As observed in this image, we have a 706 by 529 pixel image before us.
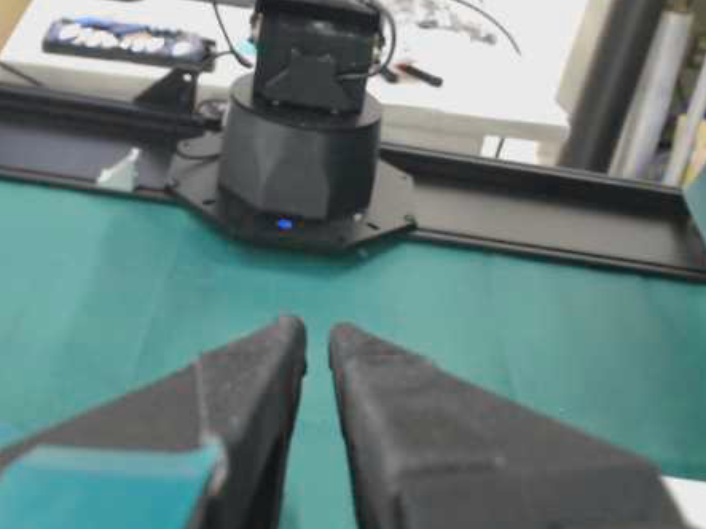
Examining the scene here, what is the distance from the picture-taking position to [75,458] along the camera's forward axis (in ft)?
0.297

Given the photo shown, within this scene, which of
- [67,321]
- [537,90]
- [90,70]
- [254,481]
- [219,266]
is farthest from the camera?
[537,90]

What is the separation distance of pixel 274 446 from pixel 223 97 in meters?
1.011

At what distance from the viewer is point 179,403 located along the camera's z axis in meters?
0.107

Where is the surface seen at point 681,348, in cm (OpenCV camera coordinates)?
(24.5, 6.3, 77.4)

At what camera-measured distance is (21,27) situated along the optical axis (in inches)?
48.83

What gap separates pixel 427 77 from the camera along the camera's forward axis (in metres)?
1.375

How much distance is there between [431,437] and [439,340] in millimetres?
627

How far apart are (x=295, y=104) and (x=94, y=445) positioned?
72.5 centimetres

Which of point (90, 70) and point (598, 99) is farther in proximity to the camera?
point (598, 99)

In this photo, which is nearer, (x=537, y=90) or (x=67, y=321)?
(x=67, y=321)

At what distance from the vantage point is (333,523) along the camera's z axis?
0.541 meters

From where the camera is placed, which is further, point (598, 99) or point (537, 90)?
point (598, 99)

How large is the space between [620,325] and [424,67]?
717mm

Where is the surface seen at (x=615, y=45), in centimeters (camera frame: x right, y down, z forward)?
(69.9, -58.2, 278.1)

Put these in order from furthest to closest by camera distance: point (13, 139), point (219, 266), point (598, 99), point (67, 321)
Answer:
1. point (598, 99)
2. point (13, 139)
3. point (219, 266)
4. point (67, 321)

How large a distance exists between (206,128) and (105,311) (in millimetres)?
321

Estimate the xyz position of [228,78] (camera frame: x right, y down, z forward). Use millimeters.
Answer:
(-138, -206, 1161)

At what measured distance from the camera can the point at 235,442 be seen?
0.098 metres

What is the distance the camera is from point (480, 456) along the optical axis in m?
0.092

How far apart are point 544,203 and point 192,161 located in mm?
329

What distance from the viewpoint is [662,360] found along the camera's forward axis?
0.752m

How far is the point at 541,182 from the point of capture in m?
0.989
